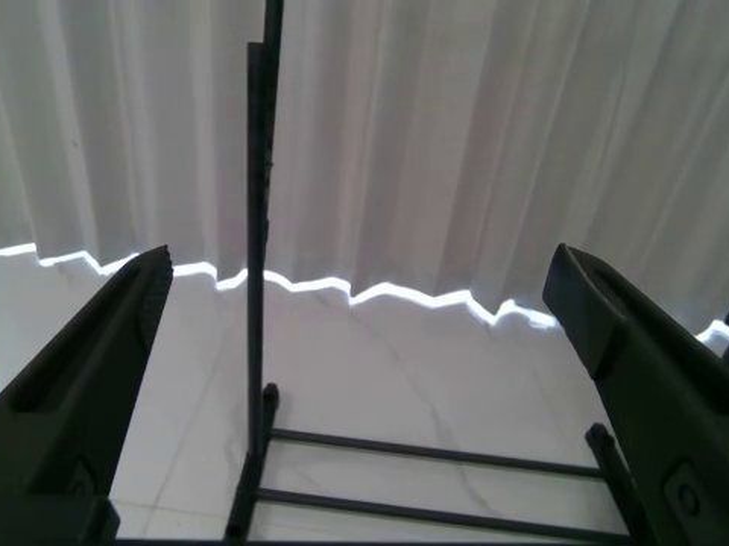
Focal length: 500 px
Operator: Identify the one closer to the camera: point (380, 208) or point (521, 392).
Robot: point (521, 392)
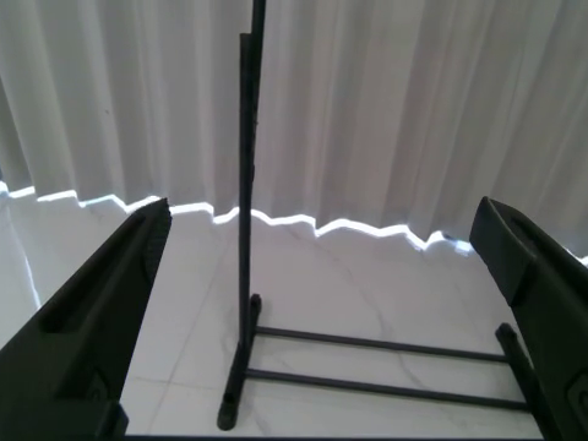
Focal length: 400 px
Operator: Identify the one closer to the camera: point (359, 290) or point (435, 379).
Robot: point (435, 379)
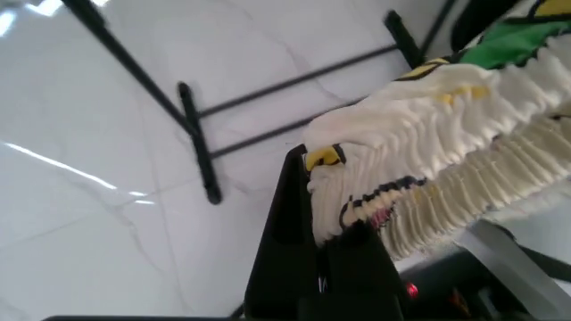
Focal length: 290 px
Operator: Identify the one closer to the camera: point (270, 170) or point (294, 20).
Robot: point (270, 170)
